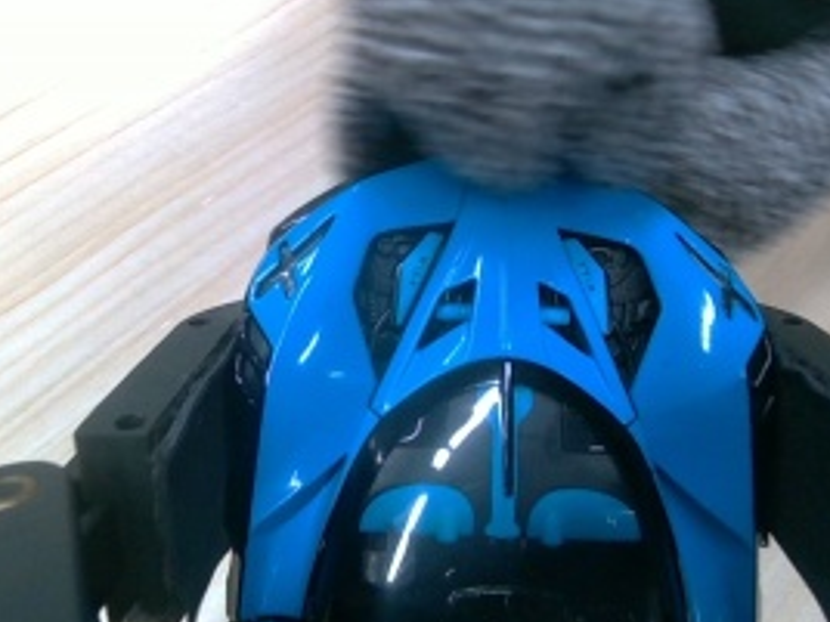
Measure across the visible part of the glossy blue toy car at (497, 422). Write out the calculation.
Actual size ≈ 5.3 cm
Opposite edges: (256, 413), (754, 432)
Size in pixels = √((754 - 256)² + (432 - 413)²) = 498 px
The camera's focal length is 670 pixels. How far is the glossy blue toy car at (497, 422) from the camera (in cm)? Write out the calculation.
Depth = focal length · actual size / size in pixels = 670 · 5.3 / 498 = 7.1 cm
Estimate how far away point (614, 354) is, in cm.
7.3
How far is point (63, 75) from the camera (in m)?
0.199
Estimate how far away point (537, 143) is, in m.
0.076
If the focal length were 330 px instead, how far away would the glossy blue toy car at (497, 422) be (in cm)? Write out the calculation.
Depth = focal length · actual size / size in pixels = 330 · 5.3 / 498 = 3.5 cm
